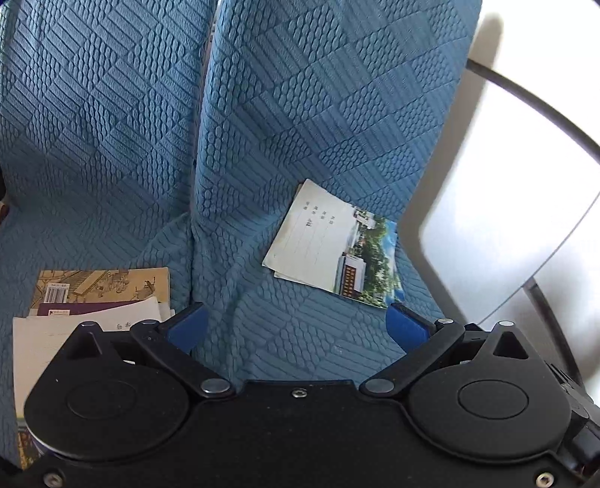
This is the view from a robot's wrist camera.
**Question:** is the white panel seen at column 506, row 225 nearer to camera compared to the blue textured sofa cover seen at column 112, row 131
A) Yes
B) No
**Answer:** B) No

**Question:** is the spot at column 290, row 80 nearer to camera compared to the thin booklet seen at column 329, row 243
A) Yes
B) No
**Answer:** A) Yes

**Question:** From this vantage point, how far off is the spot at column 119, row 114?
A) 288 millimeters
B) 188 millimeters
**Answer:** A) 288 millimeters

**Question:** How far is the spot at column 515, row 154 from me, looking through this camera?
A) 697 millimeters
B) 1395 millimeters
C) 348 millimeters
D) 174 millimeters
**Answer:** C) 348 millimeters

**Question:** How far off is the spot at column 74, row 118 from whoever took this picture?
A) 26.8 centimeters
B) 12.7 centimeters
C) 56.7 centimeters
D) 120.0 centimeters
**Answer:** A) 26.8 centimeters

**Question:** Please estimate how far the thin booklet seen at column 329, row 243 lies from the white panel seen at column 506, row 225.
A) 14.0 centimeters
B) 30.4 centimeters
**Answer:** B) 30.4 centimeters

